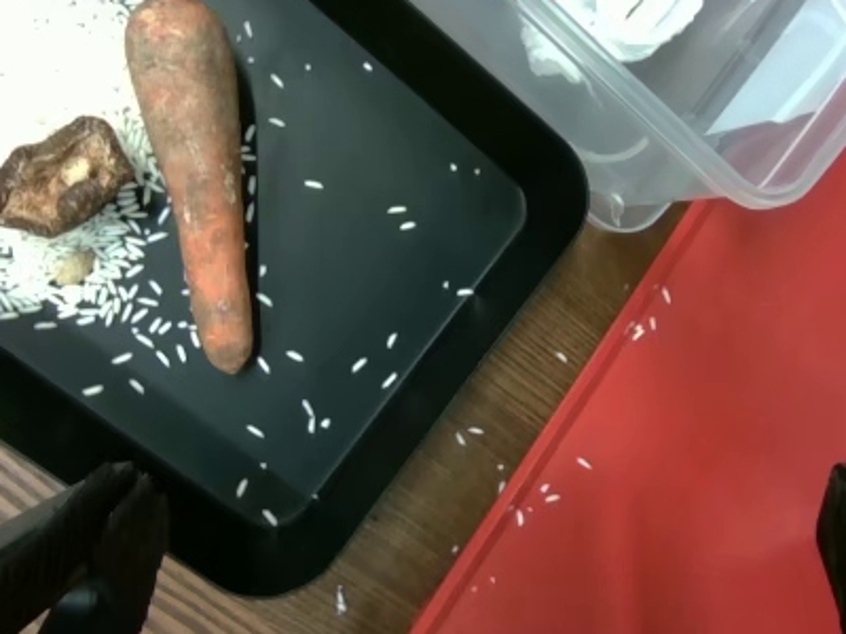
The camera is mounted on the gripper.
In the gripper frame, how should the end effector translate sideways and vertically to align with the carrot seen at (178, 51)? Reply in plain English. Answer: To center the carrot seen at (178, 51) on the tool axis, the gripper moves 0.100 metres left and 0.036 metres up.
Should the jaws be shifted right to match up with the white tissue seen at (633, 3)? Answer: Yes
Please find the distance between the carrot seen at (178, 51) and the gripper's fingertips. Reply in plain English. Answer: It measures 0.187 metres.
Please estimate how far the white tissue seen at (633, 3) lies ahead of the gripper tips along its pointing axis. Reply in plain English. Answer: 0.224 metres ahead.
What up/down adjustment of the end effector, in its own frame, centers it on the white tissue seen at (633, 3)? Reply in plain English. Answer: The white tissue seen at (633, 3) is 0.043 metres up.
